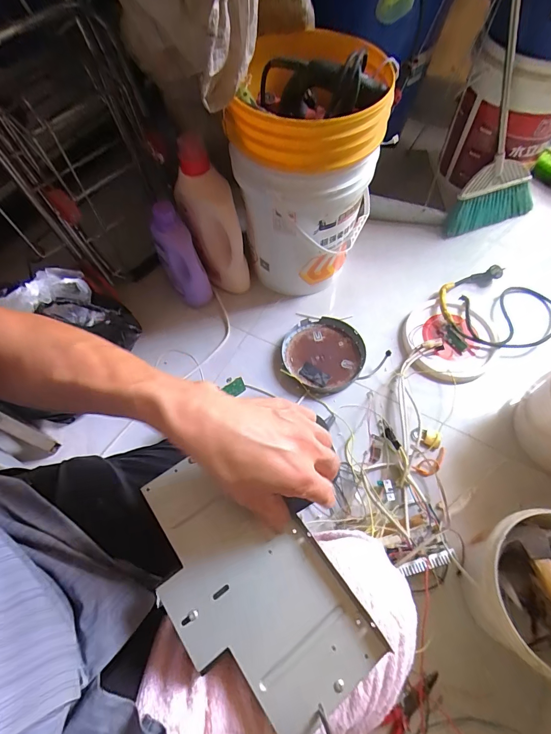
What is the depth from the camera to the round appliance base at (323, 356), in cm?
91.1
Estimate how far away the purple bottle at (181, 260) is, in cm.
88.4
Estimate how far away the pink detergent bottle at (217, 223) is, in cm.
87.9
